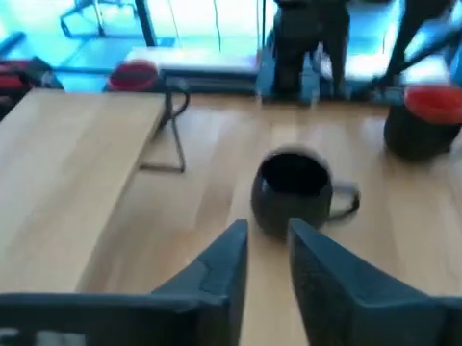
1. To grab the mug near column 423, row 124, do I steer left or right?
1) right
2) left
1
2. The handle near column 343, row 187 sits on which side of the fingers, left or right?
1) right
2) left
1
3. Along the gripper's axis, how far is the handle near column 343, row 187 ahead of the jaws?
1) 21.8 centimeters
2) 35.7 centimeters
2
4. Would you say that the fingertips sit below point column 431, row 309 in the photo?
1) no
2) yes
1
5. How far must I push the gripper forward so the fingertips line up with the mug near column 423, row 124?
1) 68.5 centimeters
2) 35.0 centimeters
2
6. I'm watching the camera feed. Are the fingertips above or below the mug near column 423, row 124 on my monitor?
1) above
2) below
2
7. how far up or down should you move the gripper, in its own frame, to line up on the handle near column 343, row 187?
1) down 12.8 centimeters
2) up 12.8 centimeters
1
